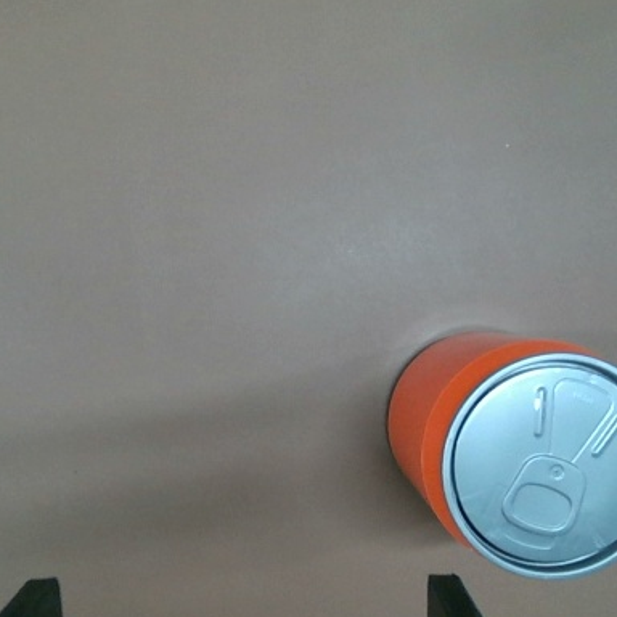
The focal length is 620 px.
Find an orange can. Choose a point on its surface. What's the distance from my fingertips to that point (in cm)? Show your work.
Where the fingertips would meet: at (245, 585), depth ≈ 16.4 cm
Orange can: at (531, 444), depth ≈ 44.5 cm
Ahead = object depth - fingertip depth = 44.5 - 16.4 = 28.1 cm
Right of the fingertips ≈ 18.6 cm
Down from the fingertips ≈ 0.1 cm
Straight-line distance = √(ahead² + right² + down²) = √(28.1² + 18.6² + 0.1²) = 33.7 cm
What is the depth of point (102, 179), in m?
0.64
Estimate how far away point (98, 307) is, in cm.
65.2
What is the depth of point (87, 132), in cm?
64.0
